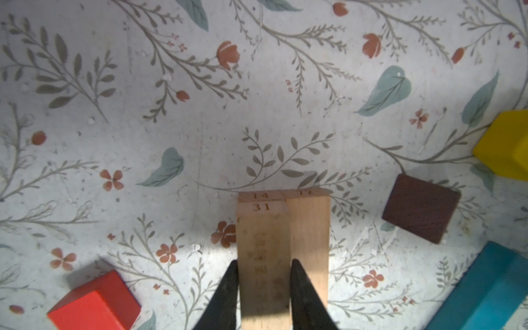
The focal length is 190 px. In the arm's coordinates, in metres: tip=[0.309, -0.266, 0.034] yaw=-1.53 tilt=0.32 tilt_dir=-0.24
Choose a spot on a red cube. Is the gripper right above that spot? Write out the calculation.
Red cube: at (94, 302)
Going straight down, the gripper lands at: (262, 272)
Error right in the picture ≈ -0.088 m
Error up in the picture ≈ -0.016 m
Picture right, in the arm's axes = (cos(yaw), sin(yaw)) = (cos(-1.53), sin(-1.53)) = (0.041, -0.999)
Picture up, in the arm's axes = (-sin(yaw), cos(yaw)) = (0.999, 0.041)
Move = error right × picture right + error up × picture up = -0.088 × (0.041, -0.999) + (-0.016) × (0.999, 0.041) = (-0.020, 0.087) m
New position = tip + move = (0.309, -0.266) + (-0.020, 0.087) = (0.289, -0.179) m
Length of the move = √((-0.020)² + 0.087²) = 0.089 m
Lined up (within 0.02 m)? 0.089 ≥ 0.02, so no
